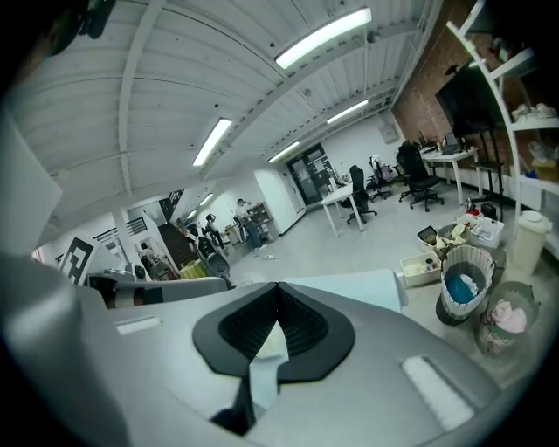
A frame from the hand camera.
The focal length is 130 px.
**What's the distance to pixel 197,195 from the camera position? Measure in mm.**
4737 mm

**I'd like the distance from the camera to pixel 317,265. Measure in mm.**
1889 mm

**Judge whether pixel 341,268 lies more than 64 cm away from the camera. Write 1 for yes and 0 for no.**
1

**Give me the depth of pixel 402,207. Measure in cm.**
209.9 cm

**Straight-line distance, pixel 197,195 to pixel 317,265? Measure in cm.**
507.1 cm

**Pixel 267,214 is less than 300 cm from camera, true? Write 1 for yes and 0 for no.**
0

